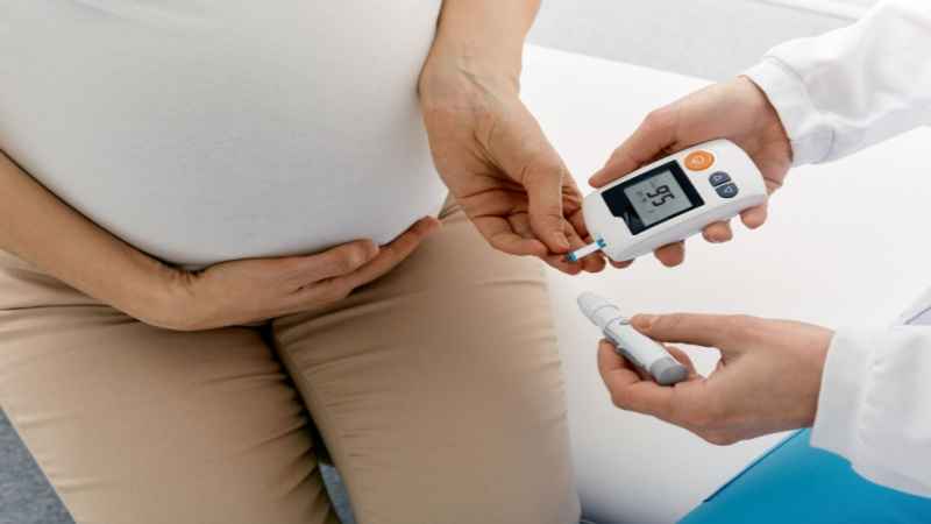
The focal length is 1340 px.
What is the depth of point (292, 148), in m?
0.829
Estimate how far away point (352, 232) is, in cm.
90.5
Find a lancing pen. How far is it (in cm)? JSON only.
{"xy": [632, 341], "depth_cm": 85.8}
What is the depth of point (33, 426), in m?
0.904
